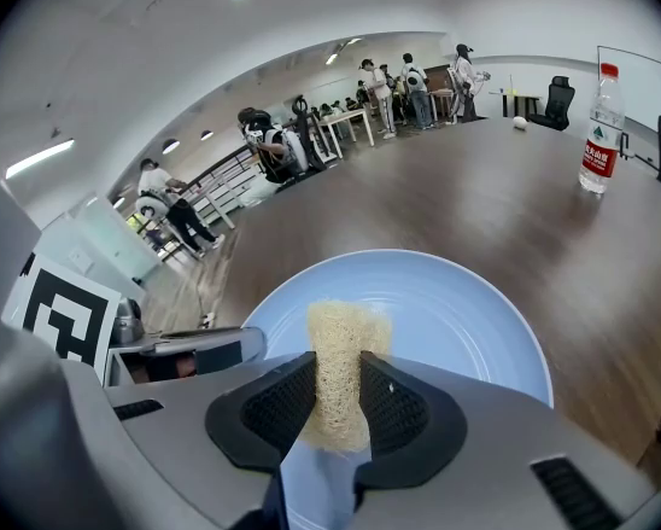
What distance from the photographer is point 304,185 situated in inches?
20.15

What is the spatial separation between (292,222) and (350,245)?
0.551ft

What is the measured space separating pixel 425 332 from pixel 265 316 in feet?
0.510

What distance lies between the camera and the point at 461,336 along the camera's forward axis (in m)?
0.122

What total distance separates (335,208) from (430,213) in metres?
0.175

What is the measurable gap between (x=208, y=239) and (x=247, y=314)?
2.719 meters

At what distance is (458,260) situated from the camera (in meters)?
0.176

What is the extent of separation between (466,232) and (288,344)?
249 mm

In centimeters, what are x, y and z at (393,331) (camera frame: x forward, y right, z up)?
(15.4, 5.7, -6.0)

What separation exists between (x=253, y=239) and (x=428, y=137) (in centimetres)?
62.5

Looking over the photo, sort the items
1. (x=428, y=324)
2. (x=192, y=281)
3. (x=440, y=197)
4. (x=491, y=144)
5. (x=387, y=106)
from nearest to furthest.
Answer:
(x=428, y=324), (x=440, y=197), (x=491, y=144), (x=192, y=281), (x=387, y=106)

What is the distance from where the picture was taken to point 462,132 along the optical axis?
443 millimetres

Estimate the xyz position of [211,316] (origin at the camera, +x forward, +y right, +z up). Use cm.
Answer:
(150.7, -111.1, -48.2)

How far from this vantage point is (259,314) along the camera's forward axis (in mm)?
180

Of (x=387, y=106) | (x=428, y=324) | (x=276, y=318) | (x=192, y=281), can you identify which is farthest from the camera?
(x=387, y=106)

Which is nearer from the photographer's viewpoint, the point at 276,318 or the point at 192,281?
the point at 276,318

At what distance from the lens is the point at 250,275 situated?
300 millimetres

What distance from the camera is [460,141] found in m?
0.391

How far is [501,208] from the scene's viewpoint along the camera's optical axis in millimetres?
195

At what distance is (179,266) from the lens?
2.721 m

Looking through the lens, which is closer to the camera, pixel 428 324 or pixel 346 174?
pixel 428 324

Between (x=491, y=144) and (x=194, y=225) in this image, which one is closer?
(x=491, y=144)

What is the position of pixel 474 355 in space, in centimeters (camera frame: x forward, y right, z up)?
(10.9, 11.1, -7.1)
